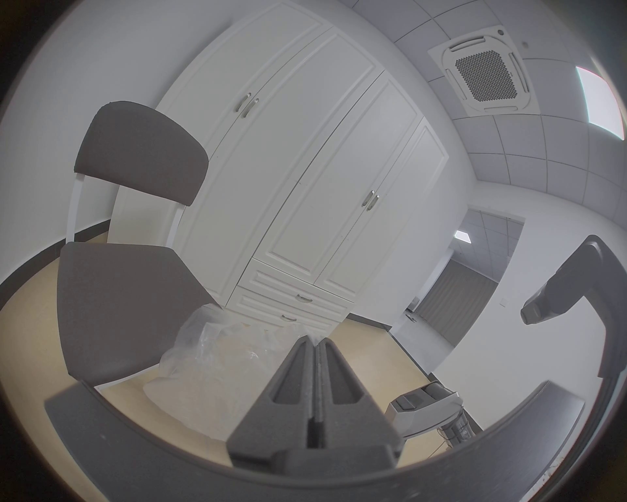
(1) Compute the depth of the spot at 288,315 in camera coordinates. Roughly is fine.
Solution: 105cm
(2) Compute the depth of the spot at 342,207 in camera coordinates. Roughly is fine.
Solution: 89cm
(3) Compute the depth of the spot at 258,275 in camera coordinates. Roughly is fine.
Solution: 88cm
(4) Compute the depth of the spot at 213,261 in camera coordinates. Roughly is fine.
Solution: 79cm
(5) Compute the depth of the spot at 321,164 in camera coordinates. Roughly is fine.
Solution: 77cm
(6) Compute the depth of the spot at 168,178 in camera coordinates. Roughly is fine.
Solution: 37cm
